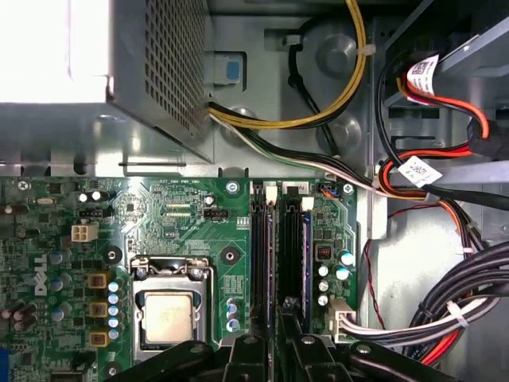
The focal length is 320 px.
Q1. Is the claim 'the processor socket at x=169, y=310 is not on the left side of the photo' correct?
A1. no

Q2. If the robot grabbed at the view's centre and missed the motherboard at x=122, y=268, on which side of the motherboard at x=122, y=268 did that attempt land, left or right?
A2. right

